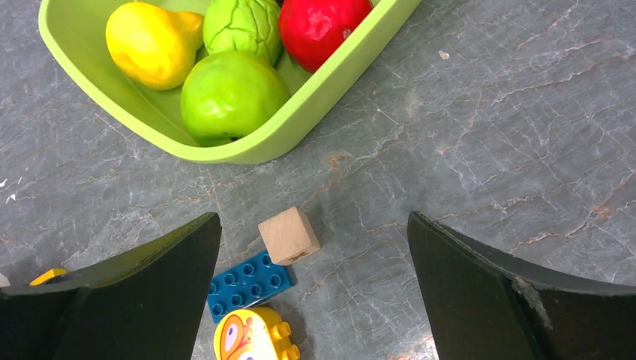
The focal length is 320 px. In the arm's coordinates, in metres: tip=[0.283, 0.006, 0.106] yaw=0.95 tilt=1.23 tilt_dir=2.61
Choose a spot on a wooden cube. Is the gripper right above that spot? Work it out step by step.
Wooden cube: at (286, 230)
Going straight down, the gripper lands at: (344, 246)
Offset right in the picture ≈ -0.035 m
Offset up in the picture ≈ 0.008 m
Picture right, in the arm's axes = (cos(yaw), sin(yaw)) = (cos(0.95), sin(0.95)) = (0.582, 0.813)
Picture up, in the arm's axes = (-sin(yaw), cos(yaw)) = (-0.813, 0.582)
Move = offset right × picture right + offset up × picture up = -0.035 × (0.582, 0.813) + 0.008 × (-0.813, 0.582) = (-0.027, -0.024) m
New position = tip + move = (0.283, 0.006) + (-0.027, -0.024) = (0.256, -0.018) m
Distance to move = √((-0.027)² + (-0.024)²) = 0.036 m
Lined up (within 0.02 m)? 0.036 ≥ 0.02, so no
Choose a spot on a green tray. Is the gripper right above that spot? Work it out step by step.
Green tray: at (71, 20)
Going straight down, the gripper lands at: (344, 246)
Offset right in the picture ≈ -0.229 m
Offset up in the picture ≈ 0.195 m
Picture right, in the arm's axes = (cos(yaw), sin(yaw)) = (cos(0.95), sin(0.95)) = (0.582, 0.813)
Picture up, in the arm's axes = (-sin(yaw), cos(yaw)) = (-0.813, 0.582)
Move = offset right × picture right + offset up × picture up = -0.229 × (0.582, 0.813) + 0.195 × (-0.813, 0.582) = (-0.292, -0.073) m
New position = tip + move = (0.283, 0.006) + (-0.292, -0.073) = (-0.009, -0.067) m
Distance to move = √((-0.292)² + (-0.073)²) = 0.301 m
Lined up (within 0.02 m)? 0.301 ≥ 0.02, so no
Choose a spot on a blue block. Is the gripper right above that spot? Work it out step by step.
Blue block: at (257, 279)
Going straight down, the gripper lands at: (344, 246)
Offset right in the picture ≈ -0.063 m
Offset up in the picture ≈ -0.023 m
Picture right, in the arm's axes = (cos(yaw), sin(yaw)) = (cos(0.95), sin(0.95)) = (0.582, 0.813)
Picture up, in the arm's axes = (-sin(yaw), cos(yaw)) = (-0.813, 0.582)
Move = offset right × picture right + offset up × picture up = -0.063 × (0.582, 0.813) + (-0.023) × (-0.813, 0.582) = (-0.018, -0.065) m
New position = tip + move = (0.283, 0.006) + (-0.018, -0.065) = (0.265, -0.059) m
Distance to move = √((-0.018)² + (-0.065)²) = 0.067 m
Lined up (within 0.02 m)? 0.067 ≥ 0.02, so no
